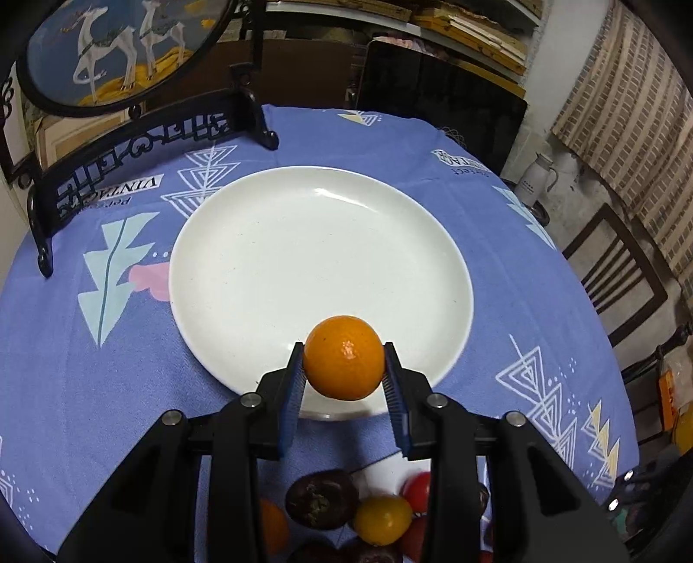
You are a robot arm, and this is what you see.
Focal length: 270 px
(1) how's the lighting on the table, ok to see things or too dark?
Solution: Bright enough to see clearly
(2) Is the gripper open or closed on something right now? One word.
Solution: Closed
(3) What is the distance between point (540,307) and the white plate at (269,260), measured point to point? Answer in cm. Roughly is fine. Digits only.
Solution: 32
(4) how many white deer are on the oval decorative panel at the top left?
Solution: There are two white deer on it.
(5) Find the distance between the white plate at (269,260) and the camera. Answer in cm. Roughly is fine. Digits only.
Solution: 23
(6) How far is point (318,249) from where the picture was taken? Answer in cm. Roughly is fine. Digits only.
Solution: 25
